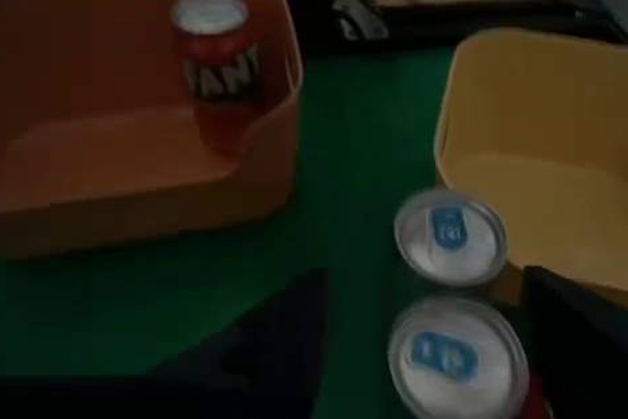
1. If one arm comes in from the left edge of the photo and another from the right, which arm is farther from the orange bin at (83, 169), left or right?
right
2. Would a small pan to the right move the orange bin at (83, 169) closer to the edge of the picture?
yes
